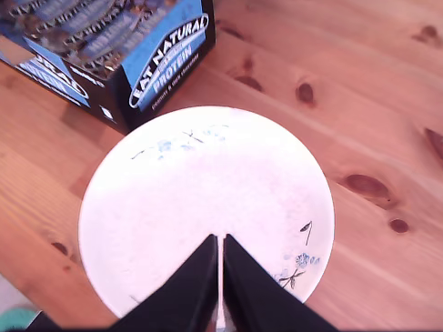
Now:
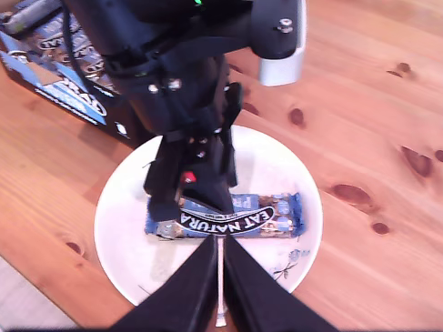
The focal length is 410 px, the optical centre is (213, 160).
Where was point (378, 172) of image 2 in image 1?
[398, 159]
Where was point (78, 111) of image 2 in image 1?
[59, 90]
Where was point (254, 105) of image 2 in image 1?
[257, 80]
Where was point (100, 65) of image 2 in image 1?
[80, 35]
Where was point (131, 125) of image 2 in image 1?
[117, 111]
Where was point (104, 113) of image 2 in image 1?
[86, 95]
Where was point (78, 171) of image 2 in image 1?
[63, 160]
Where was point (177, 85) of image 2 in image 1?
moved
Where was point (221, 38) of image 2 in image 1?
moved
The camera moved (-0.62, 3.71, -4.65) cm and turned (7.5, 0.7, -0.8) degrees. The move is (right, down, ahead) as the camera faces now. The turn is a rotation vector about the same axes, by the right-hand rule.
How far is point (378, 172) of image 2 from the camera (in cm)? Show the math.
Match in image 1: (398, 159)
Lens distortion: small
Without the rotation = (398, 159) rotated by (-7.5, -0.7, 0.8) degrees = (393, 215)
Parallax in y = 215 − 172 = 43 px
Pixels from centre = 215 − 160 = 55 px
Depth = (focal length × move down − pixels from centre × move ahead) ÷ parallax = (410 × 3.71 − 55 × (-4.65)) ÷ 43 = (1521.1 − (-255.75)) ÷ 43 = 1776.85 ÷ 43 = 41.3 cm
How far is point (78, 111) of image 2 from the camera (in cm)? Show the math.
Match in image 1: (59, 90)
Lens distortion: small
Without the rotation = (59, 90) rotated by (-7.5, -0.7, 0.8) degrees = (56, 142)
Parallax in y = 142 − 111 = 31 px
Pixels from centre = 142 − 160 = -18 px
Depth = (focal length × move down − pixels from centre × move ahead) ÷ parallax = (410 × 3.71 − (-18) × (-4.65)) ÷ 31 = (1521.1 − 83.7) ÷ 31 = 1437.4 ÷ 31 = 46.4 cm
